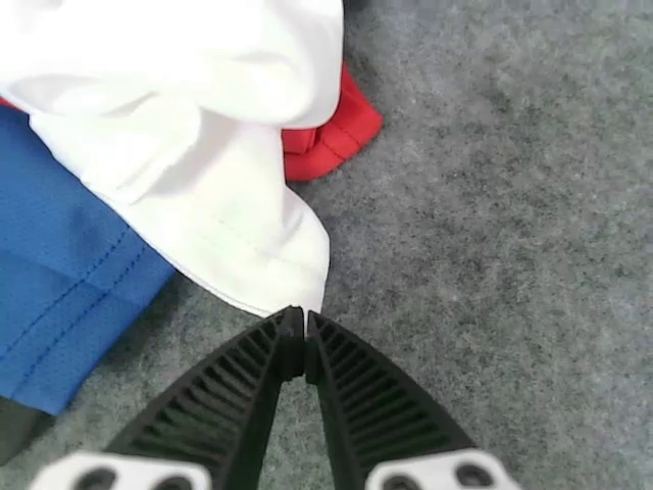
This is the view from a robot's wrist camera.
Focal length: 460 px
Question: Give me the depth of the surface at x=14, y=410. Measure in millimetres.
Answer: About 134 mm

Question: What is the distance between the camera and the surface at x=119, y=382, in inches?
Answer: About 5.4 in

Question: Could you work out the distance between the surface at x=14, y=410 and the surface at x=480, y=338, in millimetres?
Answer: About 142 mm

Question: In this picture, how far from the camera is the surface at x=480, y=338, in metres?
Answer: About 0.148 m

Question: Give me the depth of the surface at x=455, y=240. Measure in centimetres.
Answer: About 15.3 cm

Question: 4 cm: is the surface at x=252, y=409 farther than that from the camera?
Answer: Yes

